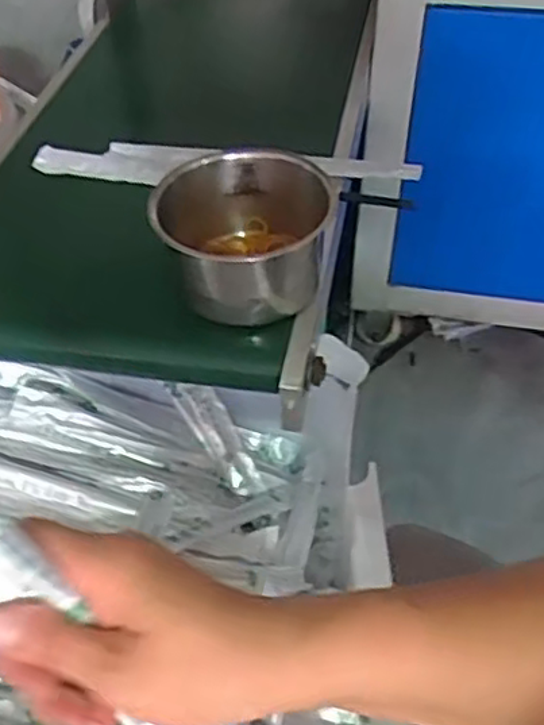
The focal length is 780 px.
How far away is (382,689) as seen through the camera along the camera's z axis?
0.945 feet

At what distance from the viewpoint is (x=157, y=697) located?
26.8cm

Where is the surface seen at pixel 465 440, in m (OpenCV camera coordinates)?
(0.257, 0.103, 1.072)

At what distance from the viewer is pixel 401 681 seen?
28.9cm

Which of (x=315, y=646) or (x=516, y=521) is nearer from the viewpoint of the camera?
(x=315, y=646)

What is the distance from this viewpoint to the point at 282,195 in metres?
0.617

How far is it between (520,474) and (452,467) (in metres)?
0.085

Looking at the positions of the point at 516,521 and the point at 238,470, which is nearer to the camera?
the point at 238,470

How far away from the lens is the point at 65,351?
0.588 metres

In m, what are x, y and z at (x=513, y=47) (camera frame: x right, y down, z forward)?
(0.247, -0.322, 0.800)

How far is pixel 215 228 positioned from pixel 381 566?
0.290 meters

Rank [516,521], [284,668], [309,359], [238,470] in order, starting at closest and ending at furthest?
[284,668] < [309,359] < [238,470] < [516,521]

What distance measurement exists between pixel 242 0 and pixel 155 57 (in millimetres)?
163

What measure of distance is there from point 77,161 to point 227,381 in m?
0.294

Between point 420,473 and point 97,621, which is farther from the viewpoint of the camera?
point 420,473

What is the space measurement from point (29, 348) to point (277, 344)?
19.2cm

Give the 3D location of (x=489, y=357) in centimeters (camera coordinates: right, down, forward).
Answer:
(32.3, -0.9, 119.2)

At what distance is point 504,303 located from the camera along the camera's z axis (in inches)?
41.71

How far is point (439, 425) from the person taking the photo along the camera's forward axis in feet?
3.580

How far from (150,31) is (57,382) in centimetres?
61.9

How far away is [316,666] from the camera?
28.0 cm

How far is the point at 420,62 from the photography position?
33.44 inches

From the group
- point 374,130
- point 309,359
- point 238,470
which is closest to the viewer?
point 309,359
